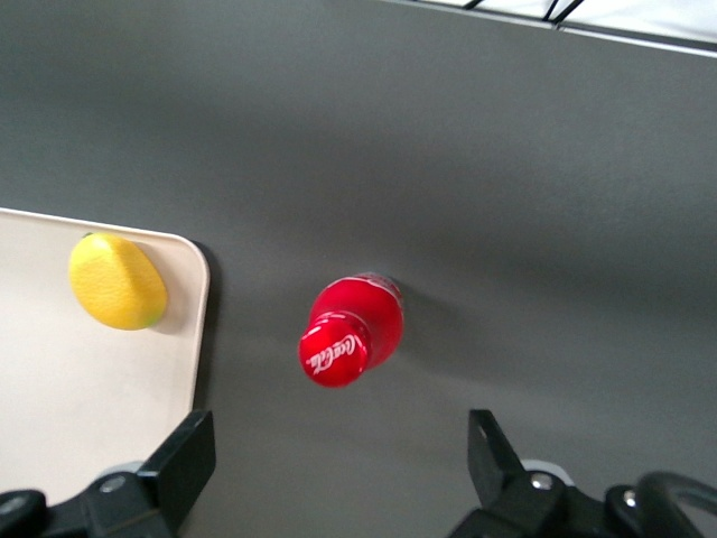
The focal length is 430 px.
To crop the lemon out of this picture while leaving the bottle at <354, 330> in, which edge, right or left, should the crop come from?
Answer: left
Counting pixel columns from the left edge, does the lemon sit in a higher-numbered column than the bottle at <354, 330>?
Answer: no
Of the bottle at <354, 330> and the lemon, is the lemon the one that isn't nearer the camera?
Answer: yes
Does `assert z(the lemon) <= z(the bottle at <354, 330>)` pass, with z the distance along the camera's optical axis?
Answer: no
